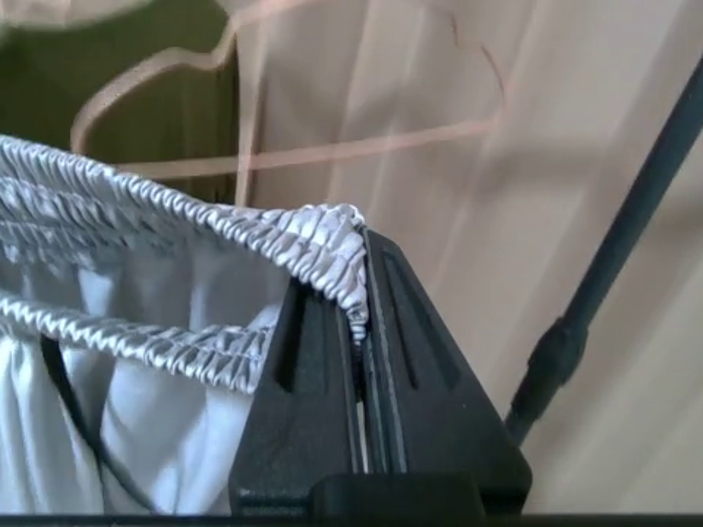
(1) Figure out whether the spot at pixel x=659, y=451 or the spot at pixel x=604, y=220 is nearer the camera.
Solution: The spot at pixel x=604, y=220
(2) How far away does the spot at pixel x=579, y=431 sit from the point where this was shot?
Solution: Roughly 76.1 cm
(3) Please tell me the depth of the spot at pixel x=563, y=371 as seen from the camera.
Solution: Roughly 40.0 cm
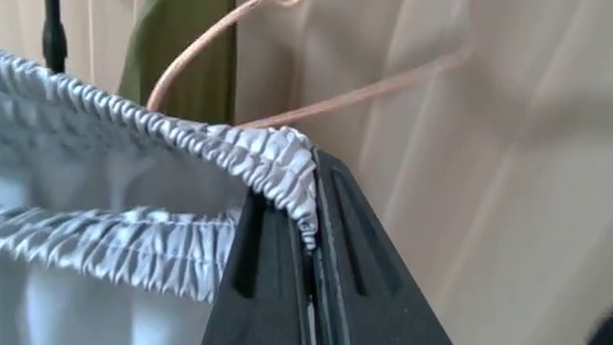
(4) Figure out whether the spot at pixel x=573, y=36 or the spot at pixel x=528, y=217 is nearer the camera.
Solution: The spot at pixel x=573, y=36
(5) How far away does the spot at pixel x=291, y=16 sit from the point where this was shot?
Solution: Roughly 63.4 cm
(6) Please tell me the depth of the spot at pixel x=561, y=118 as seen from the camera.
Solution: Roughly 54.1 cm
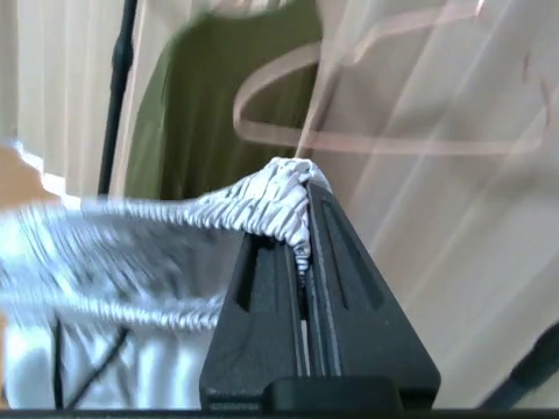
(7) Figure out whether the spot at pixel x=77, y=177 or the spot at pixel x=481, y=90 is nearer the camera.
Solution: The spot at pixel x=481, y=90
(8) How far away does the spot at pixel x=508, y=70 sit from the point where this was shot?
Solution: Roughly 55.4 cm
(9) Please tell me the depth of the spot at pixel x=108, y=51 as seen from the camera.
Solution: Roughly 93.5 cm
